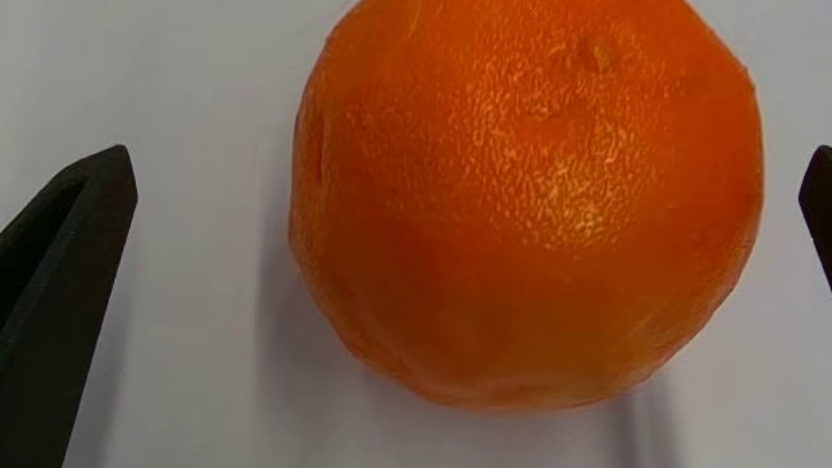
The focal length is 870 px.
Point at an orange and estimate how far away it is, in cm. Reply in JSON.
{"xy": [528, 156], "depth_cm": 11.5}
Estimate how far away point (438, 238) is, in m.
0.12
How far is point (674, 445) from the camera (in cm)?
16.9
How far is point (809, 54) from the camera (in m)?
0.22
